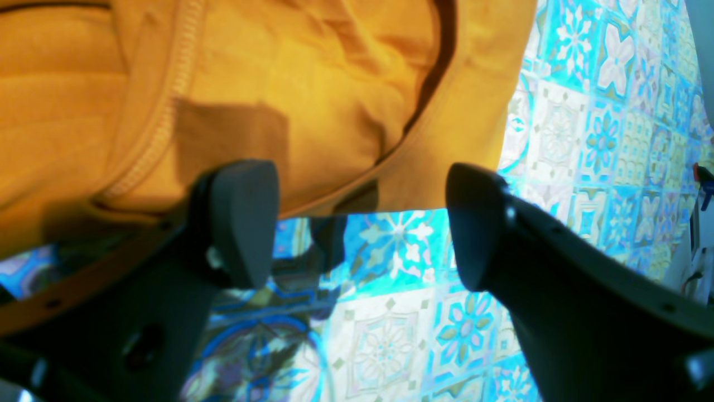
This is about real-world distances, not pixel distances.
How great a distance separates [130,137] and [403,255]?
0.173 metres

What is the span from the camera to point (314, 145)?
0.143 metres

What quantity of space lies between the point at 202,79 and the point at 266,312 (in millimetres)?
127

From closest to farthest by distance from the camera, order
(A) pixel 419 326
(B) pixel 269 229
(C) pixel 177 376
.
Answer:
(C) pixel 177 376 < (B) pixel 269 229 < (A) pixel 419 326

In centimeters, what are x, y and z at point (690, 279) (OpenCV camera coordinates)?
(72.2, 16.8, 64.9)

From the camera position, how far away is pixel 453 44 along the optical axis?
15.4cm

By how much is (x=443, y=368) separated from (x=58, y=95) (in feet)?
0.989

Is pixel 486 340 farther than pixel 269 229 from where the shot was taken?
Yes

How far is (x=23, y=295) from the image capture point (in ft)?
0.400

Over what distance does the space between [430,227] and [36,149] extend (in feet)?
0.702

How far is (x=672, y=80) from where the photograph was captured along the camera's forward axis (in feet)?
1.469

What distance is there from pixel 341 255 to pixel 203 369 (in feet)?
0.315

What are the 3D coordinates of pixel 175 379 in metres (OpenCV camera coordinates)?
(-0.042, 0.041, 0.071)

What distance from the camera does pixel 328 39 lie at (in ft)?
0.471

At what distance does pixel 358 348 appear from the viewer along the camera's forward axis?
213 mm

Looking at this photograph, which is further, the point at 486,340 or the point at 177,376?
the point at 486,340

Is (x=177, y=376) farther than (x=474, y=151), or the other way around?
(x=474, y=151)

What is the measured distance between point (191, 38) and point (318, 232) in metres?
0.115

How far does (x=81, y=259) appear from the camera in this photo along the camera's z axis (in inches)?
5.12

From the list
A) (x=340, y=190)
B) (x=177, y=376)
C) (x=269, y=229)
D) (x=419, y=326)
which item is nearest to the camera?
(x=177, y=376)

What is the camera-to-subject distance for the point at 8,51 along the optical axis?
0.349 ft

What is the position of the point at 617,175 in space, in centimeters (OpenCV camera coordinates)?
(33.3, -3.4, 38.8)

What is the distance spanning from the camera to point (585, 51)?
308mm
